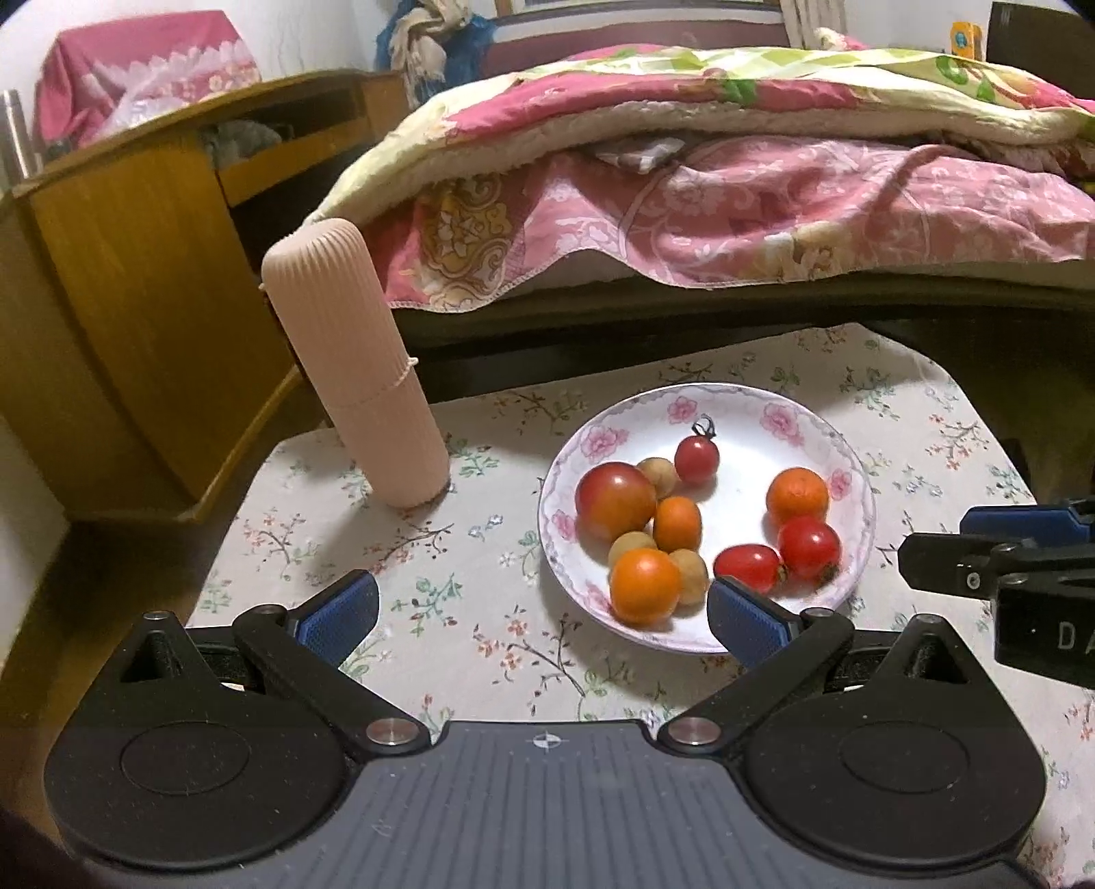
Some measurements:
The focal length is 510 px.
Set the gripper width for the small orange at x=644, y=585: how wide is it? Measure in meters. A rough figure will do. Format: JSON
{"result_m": 0.03}
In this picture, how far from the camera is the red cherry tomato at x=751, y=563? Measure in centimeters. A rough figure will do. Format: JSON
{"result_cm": 23}
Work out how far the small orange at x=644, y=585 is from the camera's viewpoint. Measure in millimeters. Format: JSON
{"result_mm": 213}
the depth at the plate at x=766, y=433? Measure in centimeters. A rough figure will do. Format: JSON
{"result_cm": 30}
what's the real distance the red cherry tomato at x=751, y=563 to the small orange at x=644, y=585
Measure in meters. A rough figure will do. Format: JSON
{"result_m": 0.06}
